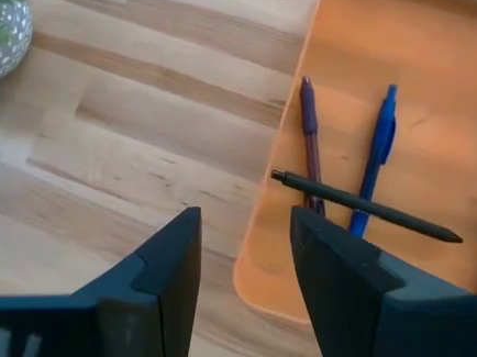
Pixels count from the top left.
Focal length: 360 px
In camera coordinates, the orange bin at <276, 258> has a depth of 0.27m.
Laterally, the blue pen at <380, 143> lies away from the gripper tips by 0.11m to the right.
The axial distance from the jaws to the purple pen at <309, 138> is 0.16m.
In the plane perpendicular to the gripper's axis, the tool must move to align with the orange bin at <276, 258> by 0.03m to the right and 0.11m down.
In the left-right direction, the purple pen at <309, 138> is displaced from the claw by 0.06m to the right.
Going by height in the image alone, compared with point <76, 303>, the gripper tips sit higher.
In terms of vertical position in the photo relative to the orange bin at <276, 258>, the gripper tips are further up.
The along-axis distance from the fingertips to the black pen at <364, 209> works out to 0.13m.
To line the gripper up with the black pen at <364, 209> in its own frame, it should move 0.10m to the right and 0.07m down.
